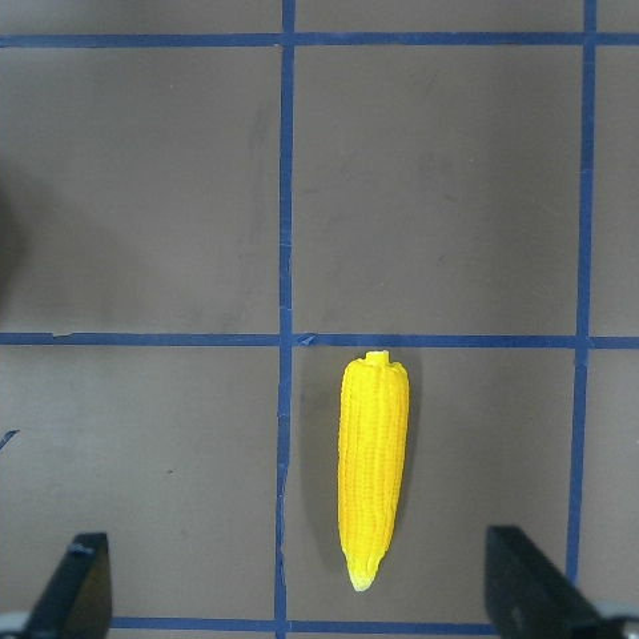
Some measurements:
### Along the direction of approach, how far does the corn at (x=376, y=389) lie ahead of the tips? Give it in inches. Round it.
12 in in the pointing direction.

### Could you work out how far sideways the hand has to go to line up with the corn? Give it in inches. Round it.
3 in to the right.

